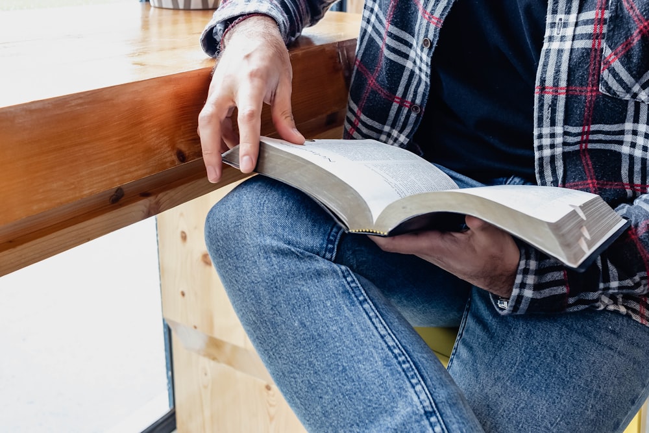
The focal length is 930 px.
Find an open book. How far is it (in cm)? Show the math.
Pixel: (434, 195)
Edges: (226, 153), (619, 234)
Size in pixels = √((619 - 226)² + (234 - 153)²) = 401 px
Real size ≈ 33.0 cm
Distance from the camera = focal length × real size / size in pixels = 930 × 33.0 / 401 = 76.5 cm
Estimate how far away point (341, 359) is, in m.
0.753
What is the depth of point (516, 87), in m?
0.953
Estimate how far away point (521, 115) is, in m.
0.948
